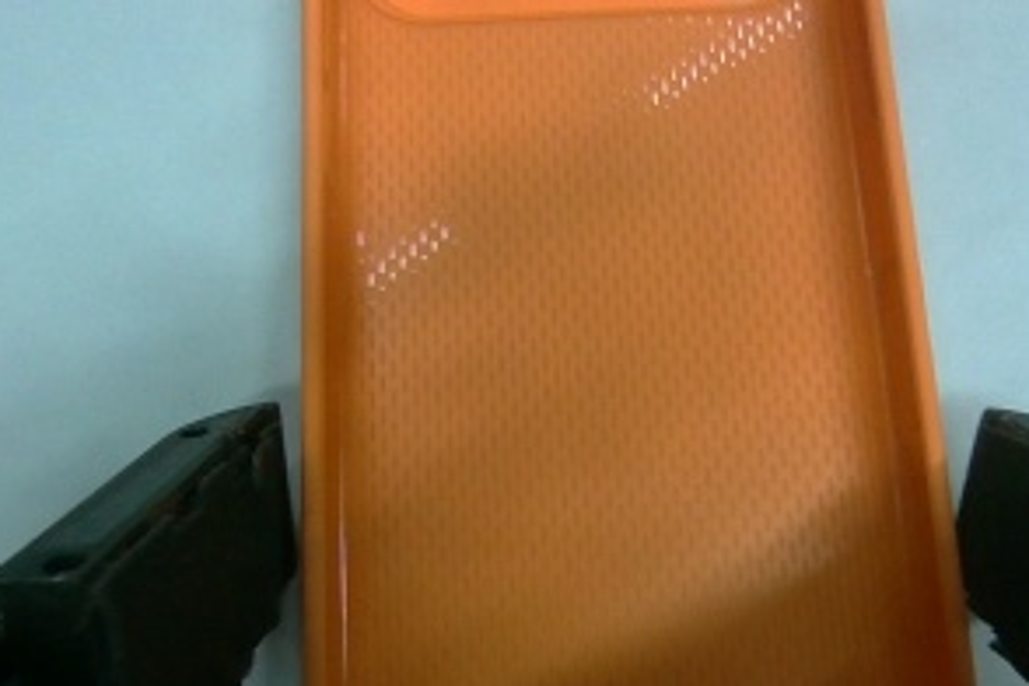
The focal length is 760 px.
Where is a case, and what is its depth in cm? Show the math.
Pixel: (624, 421)
Endpoints: (306, 420), (936, 420)
Span in pixels = 936 - 306 = 630 px
Physical span: about 7.4 cm
Depth = focal length * physical span / span in pixels = 760 * 7.4 / 630 = 8.9 cm
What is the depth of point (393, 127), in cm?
10.3
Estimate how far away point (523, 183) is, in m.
0.102
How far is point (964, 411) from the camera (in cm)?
9.9
